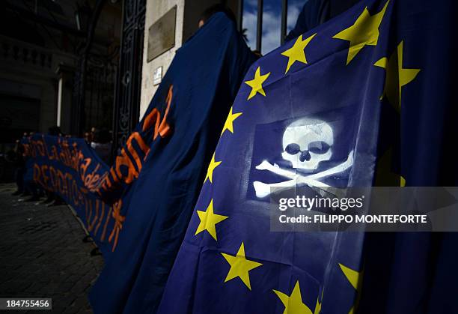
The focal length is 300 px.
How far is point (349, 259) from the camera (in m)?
0.86
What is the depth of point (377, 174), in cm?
88.2
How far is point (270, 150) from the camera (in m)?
1.16
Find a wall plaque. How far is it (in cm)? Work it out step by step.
Location: (162, 34)
Endpoints: (148, 61), (174, 6)
Size in pixels = sqrt((174 - 148)**2 + (61 - 6)**2) = 61 px
Real size ~ 55.0 cm
Distance = focal length * real size / size in pixels = 300 * 55.0 / 61 = 270.5 cm
